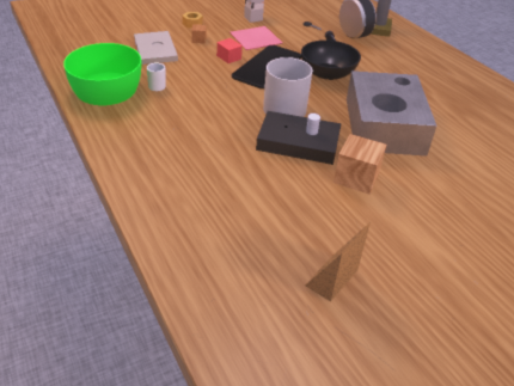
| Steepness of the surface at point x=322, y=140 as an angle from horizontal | 1 deg |
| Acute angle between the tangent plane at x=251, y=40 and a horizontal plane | 0 deg |
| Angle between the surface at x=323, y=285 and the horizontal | 90 deg |
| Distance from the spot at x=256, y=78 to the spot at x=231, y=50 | 8.5 cm |
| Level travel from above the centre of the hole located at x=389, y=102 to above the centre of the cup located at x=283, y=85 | 16.5 cm |
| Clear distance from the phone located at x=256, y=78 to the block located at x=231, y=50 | 1.9 cm |
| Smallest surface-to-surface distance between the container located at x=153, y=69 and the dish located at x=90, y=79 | 0.9 cm |
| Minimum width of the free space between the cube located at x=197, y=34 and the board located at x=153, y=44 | 4.1 cm |
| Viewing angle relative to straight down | 48 deg |
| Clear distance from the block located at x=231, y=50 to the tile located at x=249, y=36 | 3.1 cm |
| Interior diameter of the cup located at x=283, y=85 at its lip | 7.1 cm |
